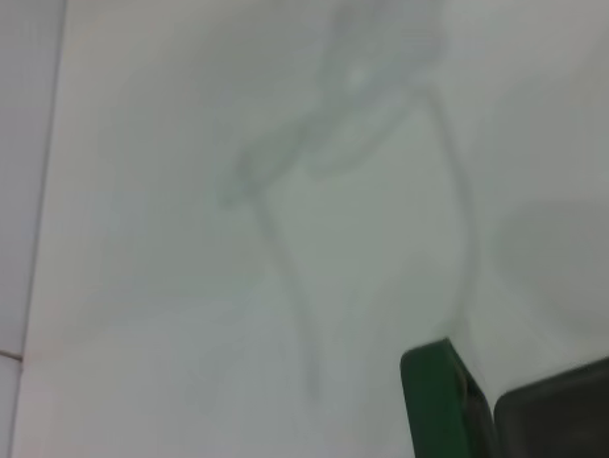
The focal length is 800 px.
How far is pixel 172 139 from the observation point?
498mm

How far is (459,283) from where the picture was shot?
1.071 feet

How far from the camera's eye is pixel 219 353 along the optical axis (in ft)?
1.305

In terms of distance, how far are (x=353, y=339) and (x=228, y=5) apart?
0.864 ft

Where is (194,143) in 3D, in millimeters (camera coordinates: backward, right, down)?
(-482, -66, -51)

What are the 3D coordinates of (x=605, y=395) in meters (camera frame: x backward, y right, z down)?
(-0.261, 0.098, 0.054)

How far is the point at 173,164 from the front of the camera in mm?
487

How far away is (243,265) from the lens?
1.353ft

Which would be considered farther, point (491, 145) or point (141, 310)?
point (141, 310)

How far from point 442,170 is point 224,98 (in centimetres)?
17.4

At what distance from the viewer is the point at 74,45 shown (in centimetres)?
63.0

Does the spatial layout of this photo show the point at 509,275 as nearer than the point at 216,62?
Yes

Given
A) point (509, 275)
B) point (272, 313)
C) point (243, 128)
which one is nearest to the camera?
point (509, 275)

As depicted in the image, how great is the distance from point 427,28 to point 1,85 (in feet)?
1.081

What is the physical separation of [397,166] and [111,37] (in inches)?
12.27

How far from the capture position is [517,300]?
1.010ft

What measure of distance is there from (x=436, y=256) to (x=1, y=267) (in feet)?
0.992

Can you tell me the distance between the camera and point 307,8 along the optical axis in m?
0.464

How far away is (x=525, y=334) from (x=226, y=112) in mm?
242

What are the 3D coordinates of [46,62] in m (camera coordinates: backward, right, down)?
(-0.620, -0.196, -0.126)

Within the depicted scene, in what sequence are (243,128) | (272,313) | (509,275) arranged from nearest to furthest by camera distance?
(509,275) → (272,313) → (243,128)

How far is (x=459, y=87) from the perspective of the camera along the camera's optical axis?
36.9 centimetres

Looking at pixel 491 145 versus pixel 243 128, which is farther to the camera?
pixel 243 128
